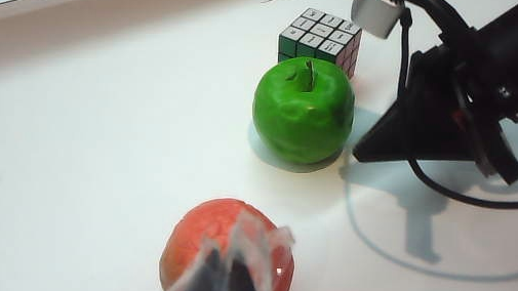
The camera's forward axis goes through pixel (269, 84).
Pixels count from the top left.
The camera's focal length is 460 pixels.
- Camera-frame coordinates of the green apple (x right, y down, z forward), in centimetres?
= (2.6, 0.8, 33.9)
